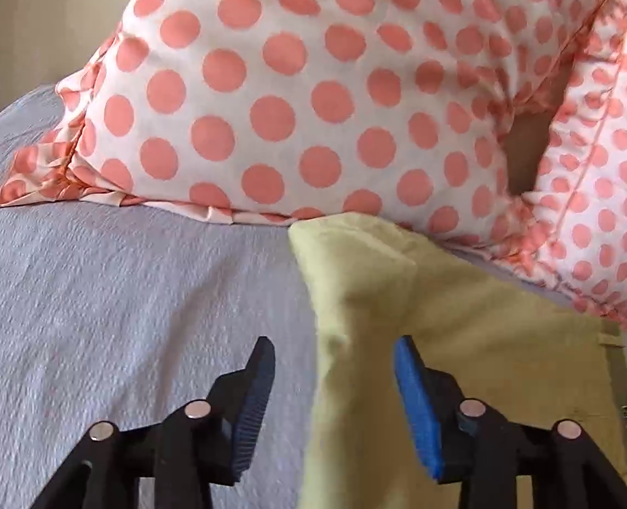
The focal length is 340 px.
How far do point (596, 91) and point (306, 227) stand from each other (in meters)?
0.383

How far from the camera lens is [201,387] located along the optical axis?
0.478 feet

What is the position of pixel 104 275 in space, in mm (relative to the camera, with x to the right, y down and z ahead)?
(-119, 11, 165)

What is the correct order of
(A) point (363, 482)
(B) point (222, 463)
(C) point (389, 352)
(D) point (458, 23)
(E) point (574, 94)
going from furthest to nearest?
(E) point (574, 94) > (D) point (458, 23) > (C) point (389, 352) > (A) point (363, 482) > (B) point (222, 463)

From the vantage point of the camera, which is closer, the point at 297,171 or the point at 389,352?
the point at 389,352

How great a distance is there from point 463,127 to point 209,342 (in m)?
0.240

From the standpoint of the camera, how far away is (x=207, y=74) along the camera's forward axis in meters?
0.176

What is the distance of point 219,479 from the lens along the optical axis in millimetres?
63

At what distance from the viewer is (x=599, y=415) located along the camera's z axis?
0.571ft

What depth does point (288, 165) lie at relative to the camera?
0.683 feet

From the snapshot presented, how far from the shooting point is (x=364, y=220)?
0.214 meters

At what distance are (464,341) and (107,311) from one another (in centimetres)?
20.1

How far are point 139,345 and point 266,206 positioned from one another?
12.1 cm

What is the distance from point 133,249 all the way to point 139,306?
0.132 feet

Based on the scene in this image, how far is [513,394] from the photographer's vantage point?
0.169m

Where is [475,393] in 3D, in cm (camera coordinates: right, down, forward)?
(9.0, 7.8, 16.1)

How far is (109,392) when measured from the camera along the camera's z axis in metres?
0.126

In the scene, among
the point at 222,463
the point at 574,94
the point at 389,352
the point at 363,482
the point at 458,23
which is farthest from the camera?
the point at 574,94

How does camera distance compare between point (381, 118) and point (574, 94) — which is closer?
point (381, 118)

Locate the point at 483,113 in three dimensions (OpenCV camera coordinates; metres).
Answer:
(0.149, -0.128, 0.254)

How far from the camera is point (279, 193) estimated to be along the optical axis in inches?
8.55

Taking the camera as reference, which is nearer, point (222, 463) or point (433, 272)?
point (222, 463)

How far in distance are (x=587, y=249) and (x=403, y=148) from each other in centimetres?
26.6
